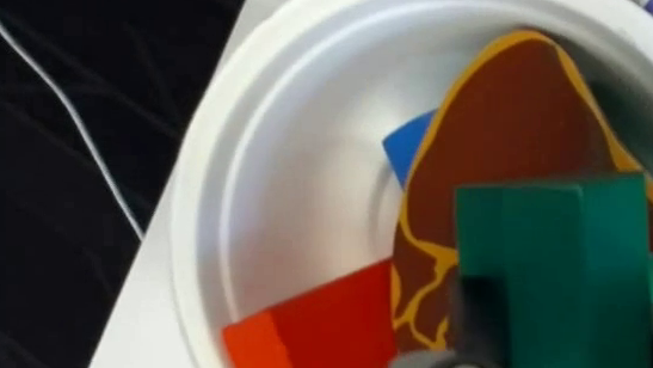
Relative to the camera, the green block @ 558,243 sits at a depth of 0.164 m.
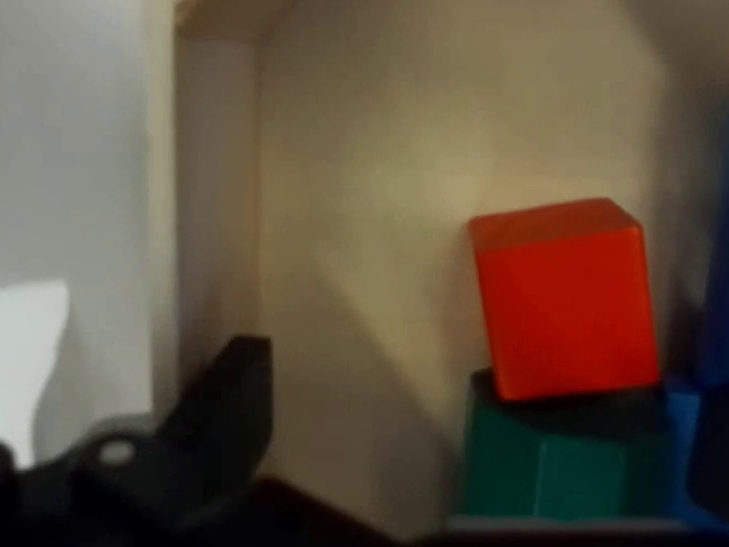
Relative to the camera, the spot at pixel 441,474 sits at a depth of 0.196 m.
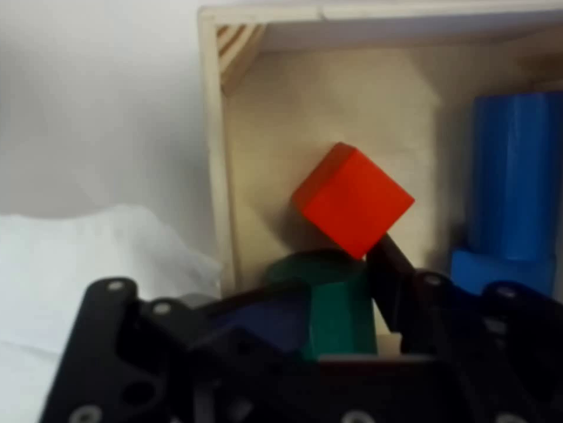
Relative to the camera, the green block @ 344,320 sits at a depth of 0.151 m.
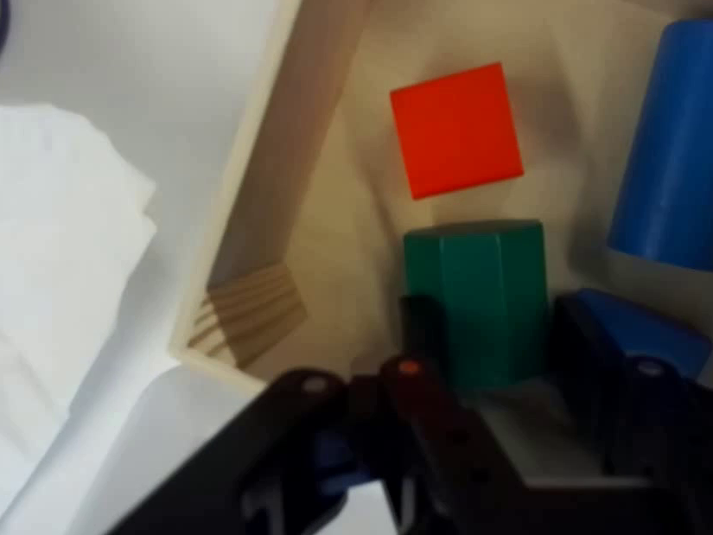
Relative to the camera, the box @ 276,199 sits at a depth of 0.186 m.
